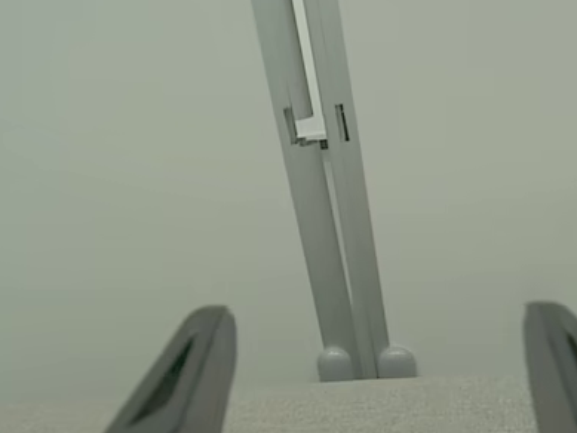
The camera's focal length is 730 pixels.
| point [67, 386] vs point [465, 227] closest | point [465, 227] |
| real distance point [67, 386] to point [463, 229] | 52 cm |
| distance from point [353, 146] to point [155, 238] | 25 cm |
